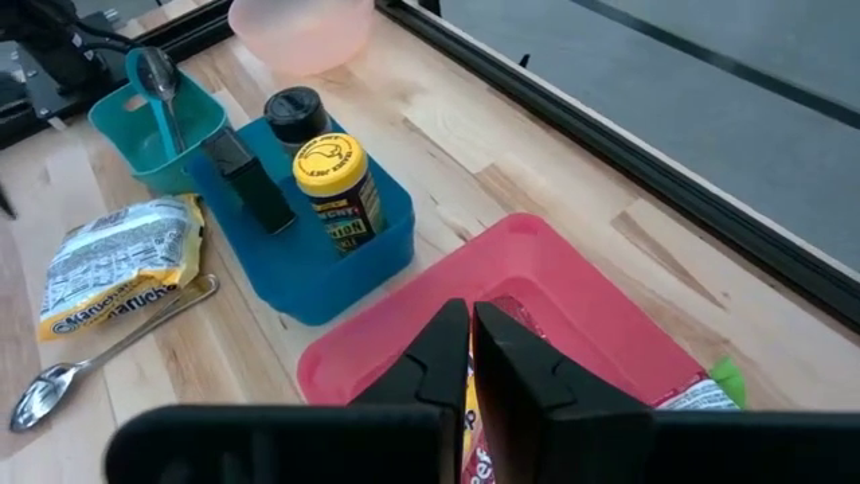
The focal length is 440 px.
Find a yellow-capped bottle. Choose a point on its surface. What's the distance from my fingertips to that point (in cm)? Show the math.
Where the fingertips would meet: at (473, 319), depth ≈ 10.9 cm
Yellow-capped bottle: at (329, 162), depth ≈ 28.5 cm
Ahead = object depth - fingertip depth = 28.5 - 10.9 = 17.6 cm
Right of the fingertips ≈ -7.7 cm
Down from the fingertips ≈ -7.3 cm
Distance = √(ahead² + right² + down²) = √(17.6² + (-7.7)² + (-7.3)²) = 20.6 cm
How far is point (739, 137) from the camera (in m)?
1.488
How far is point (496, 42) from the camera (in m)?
1.983
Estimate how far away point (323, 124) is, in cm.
34.3
